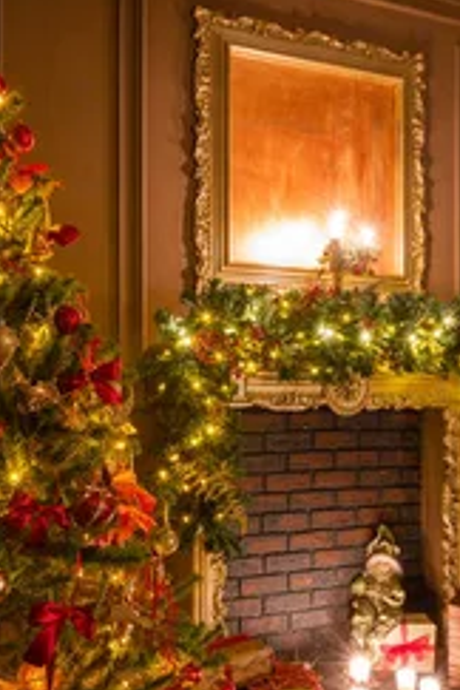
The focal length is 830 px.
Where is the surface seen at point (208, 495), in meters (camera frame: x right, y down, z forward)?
(-0.09, 0.59, 3.20)

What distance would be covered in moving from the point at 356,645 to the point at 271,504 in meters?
0.69

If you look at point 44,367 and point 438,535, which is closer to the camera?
point 44,367

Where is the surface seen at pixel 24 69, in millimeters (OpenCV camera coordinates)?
(-817, -1073, 3281)

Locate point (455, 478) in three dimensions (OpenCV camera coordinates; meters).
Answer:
(1.03, 0.63, 3.94)

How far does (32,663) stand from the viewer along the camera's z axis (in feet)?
5.02

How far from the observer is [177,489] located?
3.17 meters

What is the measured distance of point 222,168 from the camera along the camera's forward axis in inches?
144

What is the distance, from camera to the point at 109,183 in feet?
11.3

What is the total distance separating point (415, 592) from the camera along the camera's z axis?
13.2ft

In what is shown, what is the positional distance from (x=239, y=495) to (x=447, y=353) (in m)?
1.16

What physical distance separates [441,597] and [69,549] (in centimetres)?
265

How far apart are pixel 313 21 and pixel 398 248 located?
1.11 meters

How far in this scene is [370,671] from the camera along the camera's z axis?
3.33m

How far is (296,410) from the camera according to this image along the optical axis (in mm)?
3704

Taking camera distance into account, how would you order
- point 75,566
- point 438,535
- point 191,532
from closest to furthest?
point 75,566 < point 191,532 < point 438,535

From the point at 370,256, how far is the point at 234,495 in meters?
1.33

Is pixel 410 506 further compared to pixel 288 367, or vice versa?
pixel 410 506

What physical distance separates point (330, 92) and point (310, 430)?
156 centimetres

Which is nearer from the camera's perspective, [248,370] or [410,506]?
[248,370]

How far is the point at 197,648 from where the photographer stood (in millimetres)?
2032

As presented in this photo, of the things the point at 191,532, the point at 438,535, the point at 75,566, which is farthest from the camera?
the point at 438,535

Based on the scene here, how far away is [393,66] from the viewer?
13.7ft
